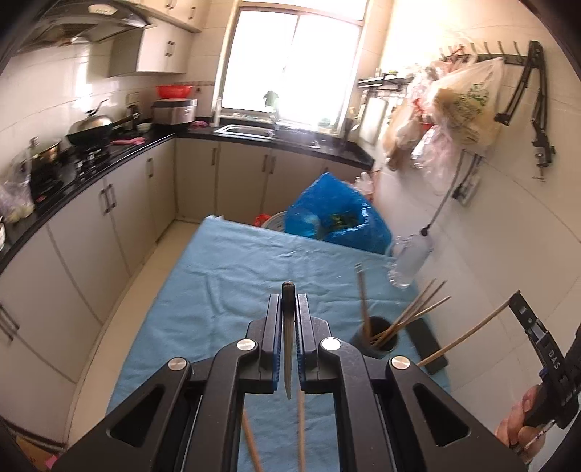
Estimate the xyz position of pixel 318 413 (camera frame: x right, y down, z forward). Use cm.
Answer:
(5.3, 29.8, 30.4)

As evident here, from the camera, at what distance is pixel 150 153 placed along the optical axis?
3.583 ft

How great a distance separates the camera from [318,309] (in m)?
0.495

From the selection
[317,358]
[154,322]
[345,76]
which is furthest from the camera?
[345,76]

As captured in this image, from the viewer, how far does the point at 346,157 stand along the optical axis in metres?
1.438

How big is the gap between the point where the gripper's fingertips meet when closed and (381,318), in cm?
32.7

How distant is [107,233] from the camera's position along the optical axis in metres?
0.857

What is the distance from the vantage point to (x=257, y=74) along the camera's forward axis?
1.586m

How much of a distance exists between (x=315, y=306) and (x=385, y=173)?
3.467ft

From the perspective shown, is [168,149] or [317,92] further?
[317,92]

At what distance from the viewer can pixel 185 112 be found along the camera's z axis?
1.252 metres

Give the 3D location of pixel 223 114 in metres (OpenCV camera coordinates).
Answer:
(-0.611, -1.213, 1.787)

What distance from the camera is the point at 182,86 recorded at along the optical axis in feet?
4.517

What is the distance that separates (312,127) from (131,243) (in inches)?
68.29

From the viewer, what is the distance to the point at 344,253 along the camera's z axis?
0.686 meters

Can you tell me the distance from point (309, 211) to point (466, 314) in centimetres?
70.0

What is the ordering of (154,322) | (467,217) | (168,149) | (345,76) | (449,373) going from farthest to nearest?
(345,76) > (168,149) > (467,217) > (449,373) > (154,322)

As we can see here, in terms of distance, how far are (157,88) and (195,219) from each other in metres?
1.352

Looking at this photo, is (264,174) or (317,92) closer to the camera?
(264,174)

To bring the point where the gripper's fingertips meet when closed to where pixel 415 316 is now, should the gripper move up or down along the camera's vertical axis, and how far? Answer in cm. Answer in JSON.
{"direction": "down", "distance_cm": 9.7}

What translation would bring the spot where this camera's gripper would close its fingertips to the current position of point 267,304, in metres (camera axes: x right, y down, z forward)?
(-0.047, 0.102, 0.346)

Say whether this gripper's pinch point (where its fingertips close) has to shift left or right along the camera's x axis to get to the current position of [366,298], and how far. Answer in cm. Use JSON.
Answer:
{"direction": "right", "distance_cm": 20.7}

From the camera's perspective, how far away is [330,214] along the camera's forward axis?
955 mm

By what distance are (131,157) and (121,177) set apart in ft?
0.428

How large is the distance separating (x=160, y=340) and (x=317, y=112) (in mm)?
2050

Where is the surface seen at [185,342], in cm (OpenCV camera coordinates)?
(-19.3, 18.8, 35.7)

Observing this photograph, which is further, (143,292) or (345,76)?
(345,76)
